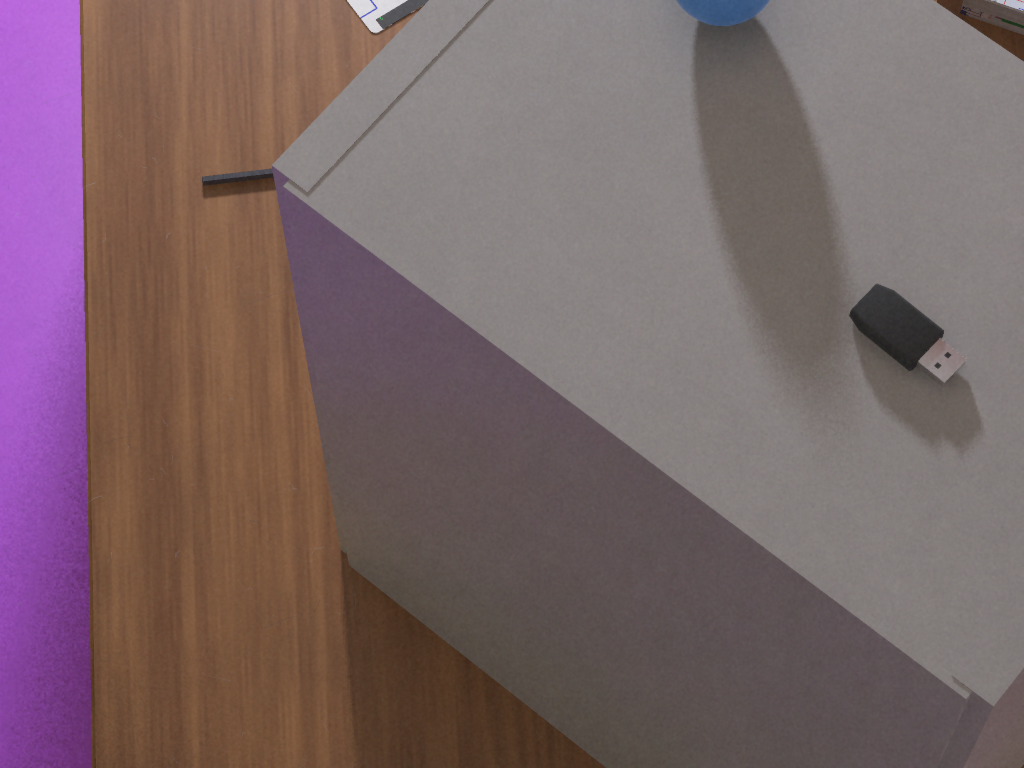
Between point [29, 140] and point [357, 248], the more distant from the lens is point [29, 140].
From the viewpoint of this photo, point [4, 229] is 7.9 feet away.
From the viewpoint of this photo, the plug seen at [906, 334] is 3.3 feet away.
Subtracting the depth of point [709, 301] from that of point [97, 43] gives 1.6 feet.
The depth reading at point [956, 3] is 5.0 feet.
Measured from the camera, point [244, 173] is 4.9 feet away.
